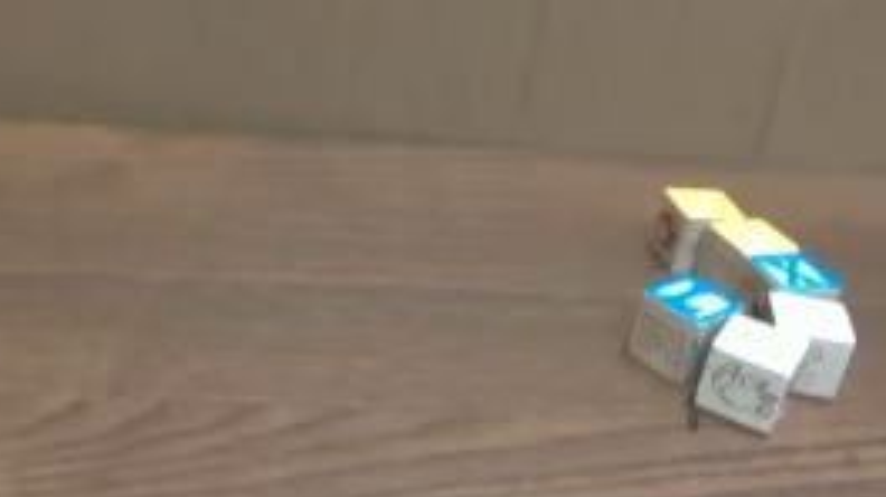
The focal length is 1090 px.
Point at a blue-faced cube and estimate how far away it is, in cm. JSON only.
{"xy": [693, 307], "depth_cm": 42.9}
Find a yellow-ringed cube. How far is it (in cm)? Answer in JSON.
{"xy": [699, 206], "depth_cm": 50.8}
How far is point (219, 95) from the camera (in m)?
0.61
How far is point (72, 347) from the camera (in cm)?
41.7
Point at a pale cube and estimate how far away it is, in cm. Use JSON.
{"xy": [760, 354], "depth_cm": 40.4}
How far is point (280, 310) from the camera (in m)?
0.45
